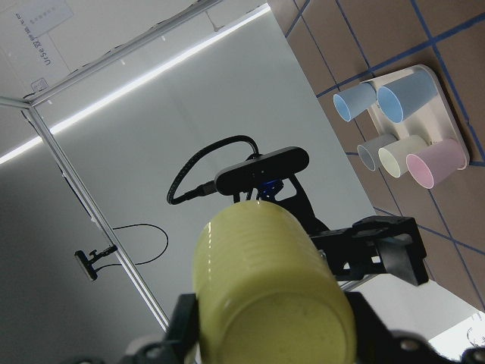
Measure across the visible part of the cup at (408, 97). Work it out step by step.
Physical size: about 6.6 cm
Edges: (400, 78), (414, 111)
Size in pixels = sqrt((414 - 400)^2 + (111 - 78)^2) = 36 px
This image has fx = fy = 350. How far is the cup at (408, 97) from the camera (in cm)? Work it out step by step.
Distance from the camera = focal length * physical size / size in pixels = 350 * 6.6 / 36 = 64.2 cm
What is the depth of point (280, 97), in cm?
235.7
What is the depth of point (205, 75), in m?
2.29
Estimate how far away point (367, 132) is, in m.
1.03
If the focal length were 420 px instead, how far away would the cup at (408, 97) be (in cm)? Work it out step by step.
Distance from the camera = focal length * physical size / size in pixels = 420 * 6.6 / 36 = 77.0 cm
